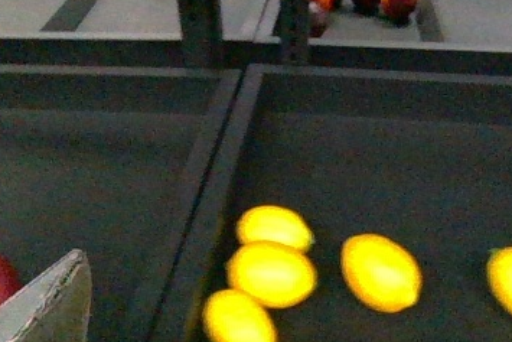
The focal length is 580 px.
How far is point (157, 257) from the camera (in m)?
0.545
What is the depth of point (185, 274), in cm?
53.0
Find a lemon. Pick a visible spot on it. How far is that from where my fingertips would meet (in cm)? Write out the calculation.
Where the fingertips would meet: pixel (323, 276), depth ≈ 10.0 cm
Lemon: pixel (382, 273), depth ≈ 56.7 cm
Ahead = object depth − fingertip depth = 56.7 − 10.0 = 46.7 cm
Right of the fingertips ≈ 9.5 cm
Down from the fingertips ≈ 10.2 cm
Distance = √(ahead² + right² + down²) = √(46.7² + 9.5² + 10.2²) = 48.7 cm
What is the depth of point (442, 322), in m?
0.563
